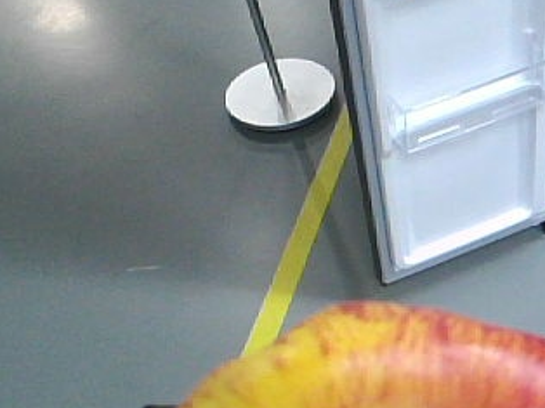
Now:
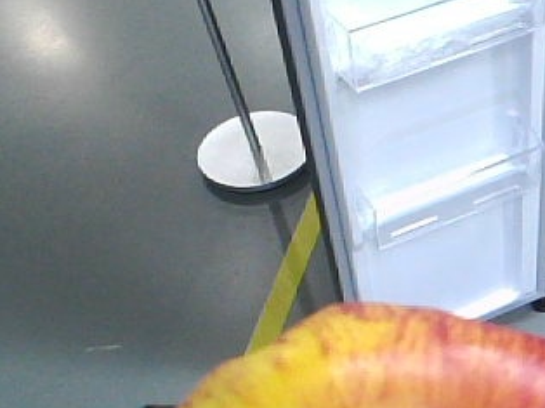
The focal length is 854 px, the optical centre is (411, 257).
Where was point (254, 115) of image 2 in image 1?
[279, 61]
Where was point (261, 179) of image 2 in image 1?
[286, 119]
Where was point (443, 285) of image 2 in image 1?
[462, 200]
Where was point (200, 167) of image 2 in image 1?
[228, 109]
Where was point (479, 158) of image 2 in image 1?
[498, 74]
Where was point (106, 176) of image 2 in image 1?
[137, 119]
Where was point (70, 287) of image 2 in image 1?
[107, 216]
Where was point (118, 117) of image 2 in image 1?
[146, 66]
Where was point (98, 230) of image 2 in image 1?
[131, 166]
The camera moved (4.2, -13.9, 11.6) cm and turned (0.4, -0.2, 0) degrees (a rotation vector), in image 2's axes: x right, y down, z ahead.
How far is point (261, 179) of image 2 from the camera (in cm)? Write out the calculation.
Same point in image 1: (286, 119)
Lens distortion: small
Without the rotation = (286, 119) rotated by (-0.4, 0.2, 0) degrees = (289, 125)
Disparity in y = 125 − 179 = -54 px
Pixels from centre = 125 − 257 = -132 px
Depth = (focal length × move down − pixels from centre × move ahead) / disparity = (854 × (-13.9) − (-132) × 11.6) / (-54) = (-11870.6 − (-1531.2)) / (-54) = -10339.4 / (-54) = 191.5 cm
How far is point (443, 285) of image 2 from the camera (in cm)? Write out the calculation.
Same point in image 1: (462, 200)
Lens distortion: small
Without the rotation = (462, 200) rotated by (-0.4, 0.2, 0) degrees = (465, 206)
Disparity in y = 206 − 285 = -79 px
Pixels from centre = 206 − 257 = -51 px
Depth = (focal length × move down − pixels from centre × move ahead) / disparity = (854 × (-13.9) − (-51) × 11.6) / (-79) = (-11870.6 − (-591.6)) / (-79) = -11279 / (-79) = 142.8 cm
